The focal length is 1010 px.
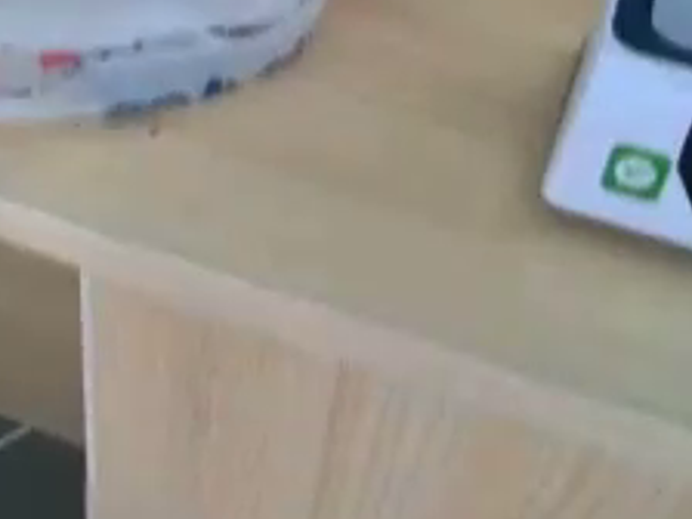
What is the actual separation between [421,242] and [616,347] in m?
0.06

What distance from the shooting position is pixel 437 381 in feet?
0.92

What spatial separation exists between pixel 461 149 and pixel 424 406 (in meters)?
0.09

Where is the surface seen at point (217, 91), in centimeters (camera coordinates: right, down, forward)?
(-4.4, -5.7, 33.8)

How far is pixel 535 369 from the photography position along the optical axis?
0.28 meters

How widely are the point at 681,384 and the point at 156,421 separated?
16.2 cm

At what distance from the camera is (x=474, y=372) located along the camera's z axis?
0.27 m

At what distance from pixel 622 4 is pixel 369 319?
0.383 feet

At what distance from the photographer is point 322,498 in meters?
0.34

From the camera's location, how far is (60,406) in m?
1.21

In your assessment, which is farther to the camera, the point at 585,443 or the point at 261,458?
the point at 261,458

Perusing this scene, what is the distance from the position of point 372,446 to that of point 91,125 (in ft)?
0.44

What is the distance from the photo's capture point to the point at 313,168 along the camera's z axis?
1.046 ft

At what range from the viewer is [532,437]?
0.944ft

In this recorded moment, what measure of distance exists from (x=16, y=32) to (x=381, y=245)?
0.13 meters

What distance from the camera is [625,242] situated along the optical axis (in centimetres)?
31.4

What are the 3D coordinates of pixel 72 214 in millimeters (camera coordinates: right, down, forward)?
(-81, -13, 290)

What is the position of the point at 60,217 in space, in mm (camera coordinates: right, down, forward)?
(-84, -12, 288)

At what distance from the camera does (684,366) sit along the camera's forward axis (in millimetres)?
285
